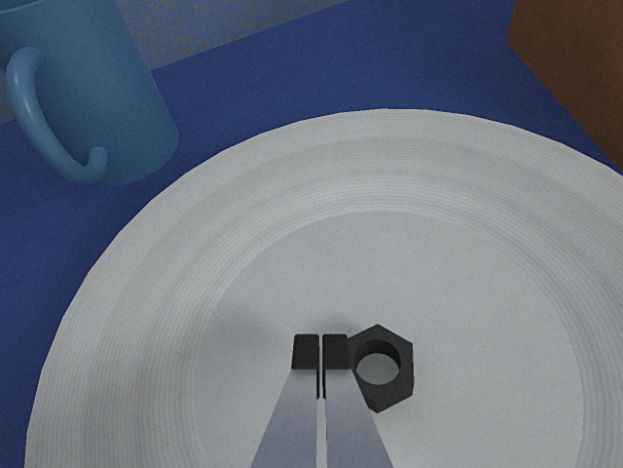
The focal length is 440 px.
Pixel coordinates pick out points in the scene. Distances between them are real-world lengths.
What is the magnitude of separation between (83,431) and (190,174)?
0.403 ft

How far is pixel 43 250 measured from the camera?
0.784ft

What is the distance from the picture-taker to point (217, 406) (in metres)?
0.17

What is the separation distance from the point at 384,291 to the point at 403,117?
3.76 inches

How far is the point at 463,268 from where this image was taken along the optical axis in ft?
0.64

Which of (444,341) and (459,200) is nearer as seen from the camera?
(444,341)

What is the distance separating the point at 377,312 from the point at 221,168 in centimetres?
10.8

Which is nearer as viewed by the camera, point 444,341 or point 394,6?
point 444,341

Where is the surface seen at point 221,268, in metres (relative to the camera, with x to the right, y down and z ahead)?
(-0.042, 0.016, 0.208)

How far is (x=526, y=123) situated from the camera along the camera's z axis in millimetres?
249

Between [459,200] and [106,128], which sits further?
[106,128]

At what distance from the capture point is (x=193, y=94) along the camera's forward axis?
0.31 meters

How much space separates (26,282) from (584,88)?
0.31m

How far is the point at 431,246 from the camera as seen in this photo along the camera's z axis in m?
0.20

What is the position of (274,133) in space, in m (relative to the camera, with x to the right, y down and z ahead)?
(-0.019, -0.054, 0.235)

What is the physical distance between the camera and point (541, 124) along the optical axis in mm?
246

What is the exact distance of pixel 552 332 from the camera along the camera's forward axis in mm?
171
